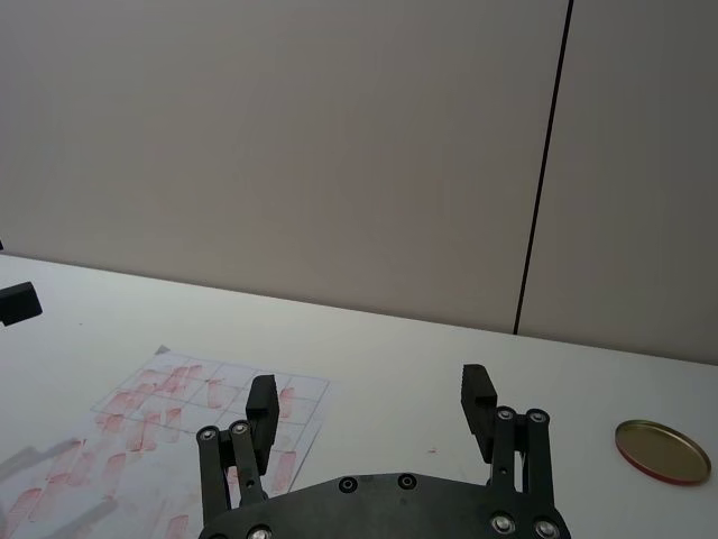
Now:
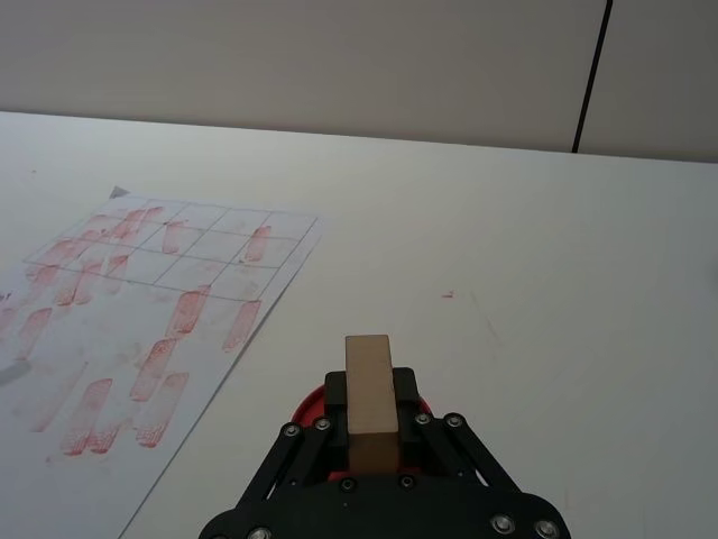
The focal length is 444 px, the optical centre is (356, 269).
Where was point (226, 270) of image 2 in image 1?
hidden
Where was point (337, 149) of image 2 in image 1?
[337, 322]
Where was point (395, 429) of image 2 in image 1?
out of view
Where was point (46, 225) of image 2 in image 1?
[103, 376]
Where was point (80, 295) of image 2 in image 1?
[147, 443]
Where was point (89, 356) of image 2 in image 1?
[165, 496]
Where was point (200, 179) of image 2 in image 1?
[229, 341]
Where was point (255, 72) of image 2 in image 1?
[275, 257]
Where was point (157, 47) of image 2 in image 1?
[198, 231]
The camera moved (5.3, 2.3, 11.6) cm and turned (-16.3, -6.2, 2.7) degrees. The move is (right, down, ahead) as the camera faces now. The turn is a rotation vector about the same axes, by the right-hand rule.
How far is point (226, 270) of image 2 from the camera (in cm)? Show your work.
Same point in image 1: hidden, so can't triangulate
Depth by eye ≈ 29.3 cm
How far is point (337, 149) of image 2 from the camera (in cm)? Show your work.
Same point in image 1: (337, 322)
Lens distortion: small
Without the rotation = (337, 322) rotated by (16.3, 6.2, -2.7) degrees = (385, 194)
Shift in x = 385 − 337 = 48 px
Pixels from centre = 385 − 356 = 29 px
Depth = (focal length × move right − pixels from centre × move ahead) ÷ shift = (444 × 5.3 − 29 × 11.6) ÷ 48 = (2353.2 − 336.4) ÷ 48 = 2016.8 ÷ 48 = 42.0 cm
